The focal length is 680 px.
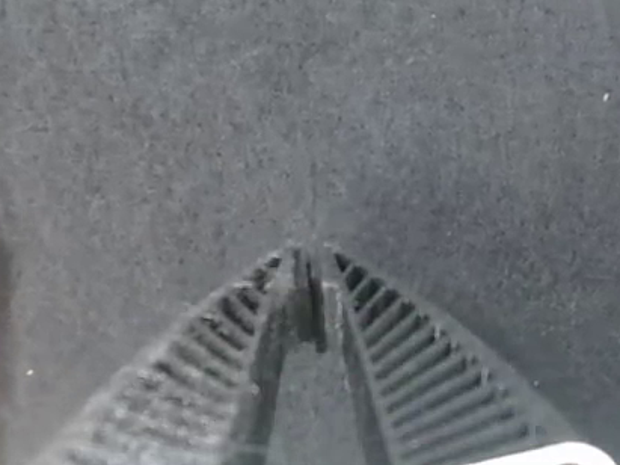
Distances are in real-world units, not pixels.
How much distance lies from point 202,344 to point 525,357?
7.1cm

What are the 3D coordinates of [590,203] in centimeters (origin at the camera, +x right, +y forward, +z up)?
(5.9, 14.0, 0.6)

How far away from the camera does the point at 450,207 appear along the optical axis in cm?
14.2

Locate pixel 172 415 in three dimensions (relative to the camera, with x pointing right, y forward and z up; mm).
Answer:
(-17, 91, -23)

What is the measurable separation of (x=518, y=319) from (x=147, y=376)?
7.8 cm

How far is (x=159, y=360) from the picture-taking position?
3.91 inches

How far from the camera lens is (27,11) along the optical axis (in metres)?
0.150

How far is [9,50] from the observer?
5.93 inches

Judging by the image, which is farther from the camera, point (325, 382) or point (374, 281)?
point (325, 382)

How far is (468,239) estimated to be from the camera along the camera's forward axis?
0.142m

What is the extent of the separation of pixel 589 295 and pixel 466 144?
40 millimetres

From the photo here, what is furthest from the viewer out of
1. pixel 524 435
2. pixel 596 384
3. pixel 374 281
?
pixel 596 384

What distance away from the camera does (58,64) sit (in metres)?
0.150

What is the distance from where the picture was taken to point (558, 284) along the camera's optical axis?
0.140m

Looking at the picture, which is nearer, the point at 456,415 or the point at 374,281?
the point at 456,415

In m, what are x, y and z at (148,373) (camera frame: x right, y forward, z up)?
(-0.022, 0.097, -0.019)

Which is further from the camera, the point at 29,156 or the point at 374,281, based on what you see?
the point at 29,156

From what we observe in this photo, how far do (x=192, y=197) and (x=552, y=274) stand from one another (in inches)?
3.04

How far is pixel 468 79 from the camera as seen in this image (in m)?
0.143

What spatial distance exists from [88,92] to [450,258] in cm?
8.5

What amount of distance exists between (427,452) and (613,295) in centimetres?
7.5

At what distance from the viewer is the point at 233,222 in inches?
5.75

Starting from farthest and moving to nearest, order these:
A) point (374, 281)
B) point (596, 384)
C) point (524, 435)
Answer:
point (596, 384) → point (374, 281) → point (524, 435)
